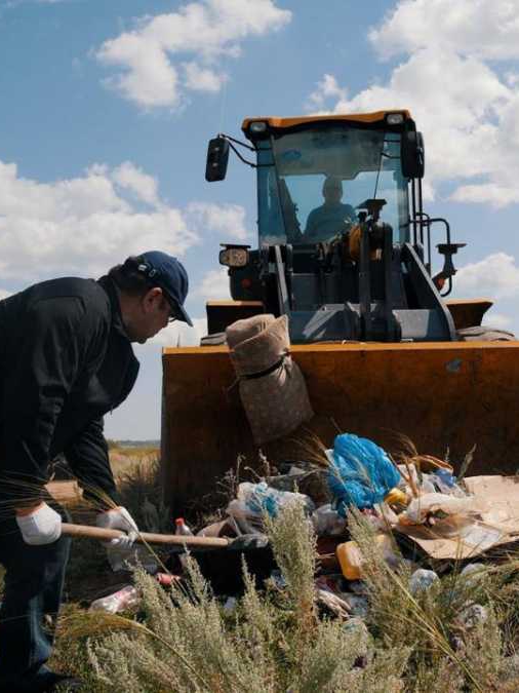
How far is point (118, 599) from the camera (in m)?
4.164
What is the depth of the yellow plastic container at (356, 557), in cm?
404.7
